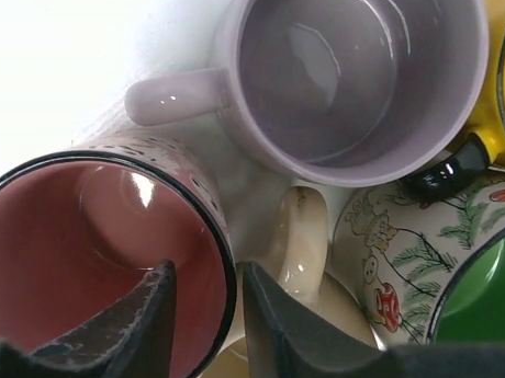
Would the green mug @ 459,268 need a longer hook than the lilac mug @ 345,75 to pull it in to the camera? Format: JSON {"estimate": "no"}
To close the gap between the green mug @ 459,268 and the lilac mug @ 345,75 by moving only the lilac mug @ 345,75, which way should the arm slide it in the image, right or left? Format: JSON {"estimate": "right"}
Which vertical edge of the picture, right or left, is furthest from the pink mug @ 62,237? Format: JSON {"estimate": "right"}
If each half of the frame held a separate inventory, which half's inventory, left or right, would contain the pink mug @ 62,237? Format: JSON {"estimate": "left"}
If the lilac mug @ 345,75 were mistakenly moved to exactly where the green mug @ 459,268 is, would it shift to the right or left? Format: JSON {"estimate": "right"}
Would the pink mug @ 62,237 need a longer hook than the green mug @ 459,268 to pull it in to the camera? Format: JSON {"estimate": "yes"}
